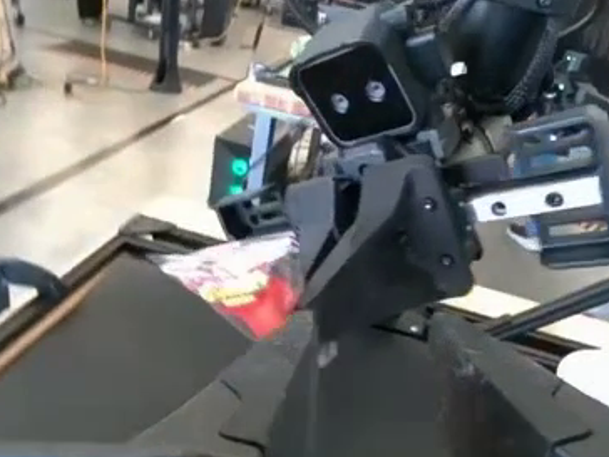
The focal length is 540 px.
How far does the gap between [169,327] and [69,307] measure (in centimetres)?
12.1

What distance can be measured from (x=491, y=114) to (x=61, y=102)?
405.3 centimetres

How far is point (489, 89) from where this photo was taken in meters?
0.26

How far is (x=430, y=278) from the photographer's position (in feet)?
0.70

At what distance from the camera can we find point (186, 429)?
0.200ft

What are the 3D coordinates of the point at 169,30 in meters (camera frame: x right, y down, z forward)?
(-1.069, -1.571, 4.407)

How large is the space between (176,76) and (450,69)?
4.58 m

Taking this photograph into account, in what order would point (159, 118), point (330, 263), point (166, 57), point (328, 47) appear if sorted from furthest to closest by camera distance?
point (166, 57) > point (159, 118) > point (328, 47) > point (330, 263)

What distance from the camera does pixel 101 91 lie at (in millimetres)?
4206

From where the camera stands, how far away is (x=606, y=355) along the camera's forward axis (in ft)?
1.80

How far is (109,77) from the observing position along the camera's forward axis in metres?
4.54

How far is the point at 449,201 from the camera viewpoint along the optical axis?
20.2cm

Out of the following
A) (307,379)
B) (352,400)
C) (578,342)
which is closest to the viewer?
(307,379)

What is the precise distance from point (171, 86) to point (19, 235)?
2473mm

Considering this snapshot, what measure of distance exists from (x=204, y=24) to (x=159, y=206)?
16.759ft

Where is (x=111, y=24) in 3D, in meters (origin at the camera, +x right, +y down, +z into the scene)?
(-1.913, -2.023, 5.506)

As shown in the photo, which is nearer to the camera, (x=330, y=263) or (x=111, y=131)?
(x=330, y=263)

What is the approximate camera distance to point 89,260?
2.366 ft

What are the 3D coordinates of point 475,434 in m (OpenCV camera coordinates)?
(0.026, 0.031, 0.079)

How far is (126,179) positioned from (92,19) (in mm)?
3365

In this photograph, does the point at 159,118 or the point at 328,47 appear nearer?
the point at 328,47

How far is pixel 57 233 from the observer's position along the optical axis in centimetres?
241.7

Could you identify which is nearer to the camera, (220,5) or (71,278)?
(71,278)
